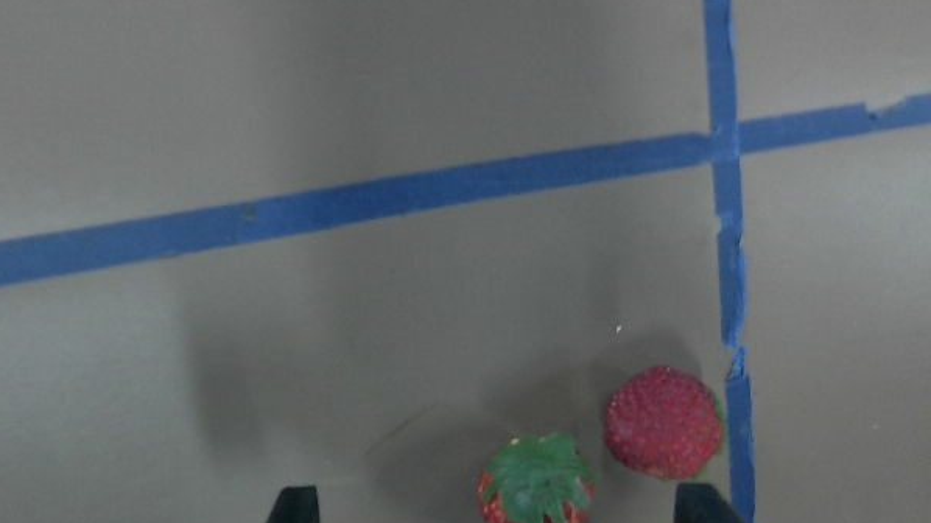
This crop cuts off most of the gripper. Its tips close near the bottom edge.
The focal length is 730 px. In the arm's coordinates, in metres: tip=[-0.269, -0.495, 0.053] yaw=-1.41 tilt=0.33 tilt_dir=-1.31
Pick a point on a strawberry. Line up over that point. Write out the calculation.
Strawberry: at (534, 489)
Spot straight below the gripper: (436, 452)
Error right in the image ≈ 0.018 m
Error up in the image ≈ -0.003 m
Image right, in the arm's axes = (cos(yaw), sin(yaw)) = (cos(-1.41), sin(-1.41)) = (0.160, -0.987)
Image up, in the arm's axes = (-sin(yaw), cos(yaw)) = (0.987, 0.160)
Move = error right × image right + error up × image up = 0.018 × (0.160, -0.987) + (-0.003) × (0.987, 0.160) = (0.000, -0.018) m
Target = tip + move = (-0.269, -0.495) + (0.000, -0.018) = (-0.269, -0.513) m
Distance to move = √(0.000² + (-0.018)²) = 0.018 m
Lined up to begin with (within 0.02 m)? 0.018 < 0.02, so yes
